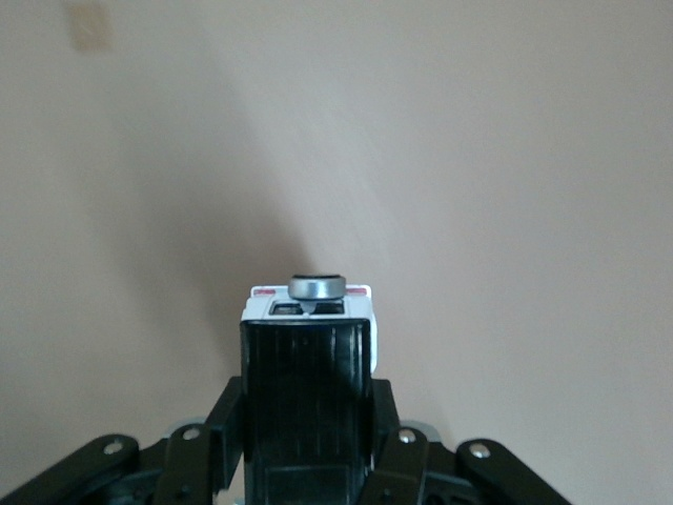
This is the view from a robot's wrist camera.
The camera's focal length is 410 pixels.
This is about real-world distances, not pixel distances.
The vector from the spot at pixel (x=296, y=241) to the spot at pixel (x=298, y=75) has a length of 109 millimetres.
From where the picture was taken, the spot at pixel (x=296, y=241) is about 279 millimetres away.
The camera is separated from the spot at pixel (x=386, y=118) by 276 millimetres.
